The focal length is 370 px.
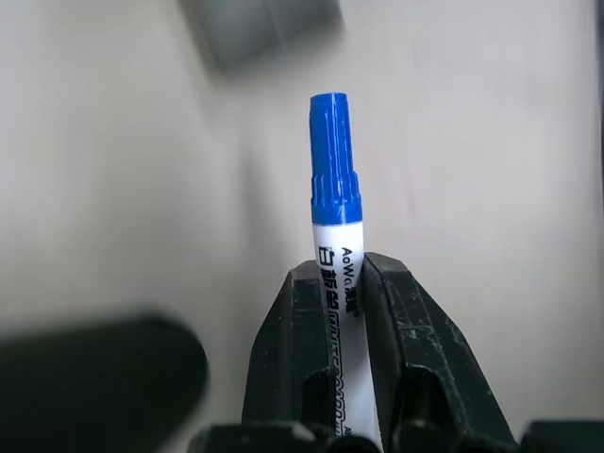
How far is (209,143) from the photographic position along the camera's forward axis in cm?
16.6

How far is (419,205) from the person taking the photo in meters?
0.16

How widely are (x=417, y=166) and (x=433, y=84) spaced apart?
0.04 metres

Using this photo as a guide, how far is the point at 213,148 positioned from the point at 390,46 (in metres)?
0.09

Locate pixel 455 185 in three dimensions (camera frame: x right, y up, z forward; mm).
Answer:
(64, 18, 154)

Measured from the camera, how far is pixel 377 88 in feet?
0.51

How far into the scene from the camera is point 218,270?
166 mm

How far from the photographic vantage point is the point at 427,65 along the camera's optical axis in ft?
0.51

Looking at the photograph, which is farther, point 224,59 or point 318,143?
point 224,59

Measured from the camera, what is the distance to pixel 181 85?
0.17 metres

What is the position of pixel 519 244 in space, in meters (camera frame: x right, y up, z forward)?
(0.089, -0.007, 0.151)

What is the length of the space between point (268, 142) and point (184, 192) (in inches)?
1.75

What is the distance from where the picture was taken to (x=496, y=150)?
5.99 inches

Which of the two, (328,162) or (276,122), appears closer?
(328,162)

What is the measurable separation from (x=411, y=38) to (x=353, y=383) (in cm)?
13.8

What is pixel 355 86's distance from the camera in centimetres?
15.7

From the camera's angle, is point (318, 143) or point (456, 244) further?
point (456, 244)

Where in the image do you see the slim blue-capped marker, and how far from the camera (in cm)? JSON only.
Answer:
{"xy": [337, 189], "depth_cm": 9.1}
